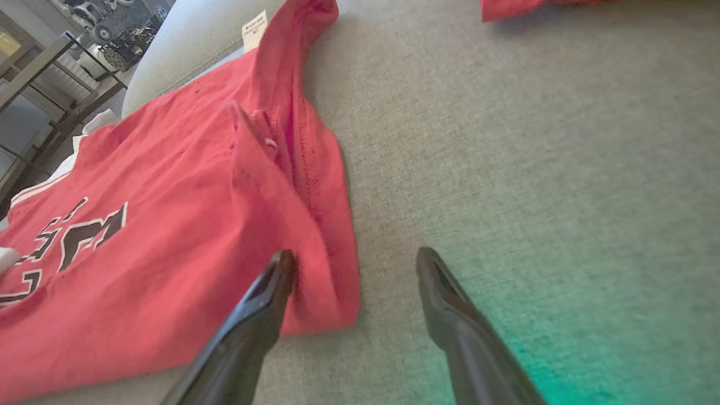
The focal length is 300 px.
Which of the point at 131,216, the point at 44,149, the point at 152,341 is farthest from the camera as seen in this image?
the point at 44,149

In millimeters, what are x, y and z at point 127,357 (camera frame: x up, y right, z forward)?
(-64, -96, 114)

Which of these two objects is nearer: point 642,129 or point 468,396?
point 468,396

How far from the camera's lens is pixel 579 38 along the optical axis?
0.13 metres

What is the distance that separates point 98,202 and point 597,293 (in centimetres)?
27.6

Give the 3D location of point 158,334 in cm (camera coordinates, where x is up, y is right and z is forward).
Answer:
(-5.2, -8.0, 11.1)

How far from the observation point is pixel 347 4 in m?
0.24

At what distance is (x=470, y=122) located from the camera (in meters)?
0.12

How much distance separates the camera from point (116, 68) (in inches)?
107.38

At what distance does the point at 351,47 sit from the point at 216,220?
133 mm

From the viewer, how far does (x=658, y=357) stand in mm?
69

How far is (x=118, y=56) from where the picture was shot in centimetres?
263.8

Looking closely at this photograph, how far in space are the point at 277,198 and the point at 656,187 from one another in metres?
0.12

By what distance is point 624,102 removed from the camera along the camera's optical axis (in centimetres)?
10.6

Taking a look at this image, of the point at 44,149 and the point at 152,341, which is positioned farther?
the point at 44,149

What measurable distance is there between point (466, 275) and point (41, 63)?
8.014 ft

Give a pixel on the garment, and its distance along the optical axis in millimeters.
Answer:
[158,283], 124 millimeters

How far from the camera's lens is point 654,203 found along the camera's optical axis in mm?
86
